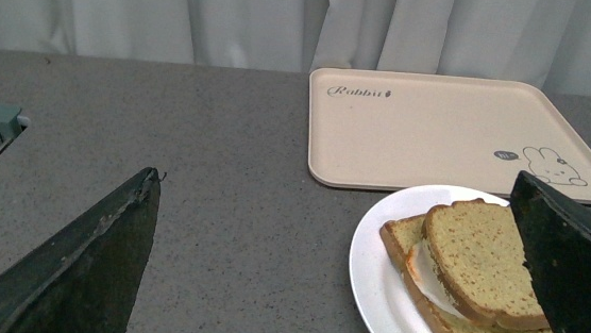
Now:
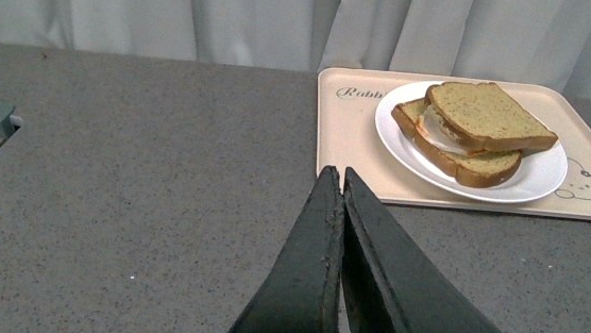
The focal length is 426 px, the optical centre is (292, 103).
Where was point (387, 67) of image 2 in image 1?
[375, 66]
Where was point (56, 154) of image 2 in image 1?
[63, 151]
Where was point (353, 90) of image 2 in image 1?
[343, 89]
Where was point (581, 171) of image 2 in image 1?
[558, 160]
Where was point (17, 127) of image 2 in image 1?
[24, 126]
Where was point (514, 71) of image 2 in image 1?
[496, 69]
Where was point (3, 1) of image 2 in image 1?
[9, 9]
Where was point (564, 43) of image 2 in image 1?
[542, 41]
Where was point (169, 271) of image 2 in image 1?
[171, 253]
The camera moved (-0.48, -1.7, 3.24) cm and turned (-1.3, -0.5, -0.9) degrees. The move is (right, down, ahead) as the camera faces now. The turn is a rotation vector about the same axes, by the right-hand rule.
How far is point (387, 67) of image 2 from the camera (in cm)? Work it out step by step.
Same point in image 1: (375, 66)
Lens distortion: small
With the camera's turn undone = (375, 66) rotated by (1.3, 0.5, 0.9) degrees = (380, 58)
Shift in y = 58 - 67 = -9 px, too small to triangulate
Estimated depth: about 66.7 cm
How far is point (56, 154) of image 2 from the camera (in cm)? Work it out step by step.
Same point in image 1: (63, 151)
Lens distortion: small
With the camera's turn undone = (63, 151) rotated by (1.3, 0.5, 0.9) degrees = (68, 137)
Shift in y = 137 - 154 = -17 px
Pixels from centre = 137 - 103 = 34 px
Depth = (focal length * move down - pixels from centre * move ahead) / shift = (426 * (-1.7) - 34 * 3.24) / (-17) = (-724.2 - 110.16) / (-17) = -834.36 / (-17) = 49.1 cm
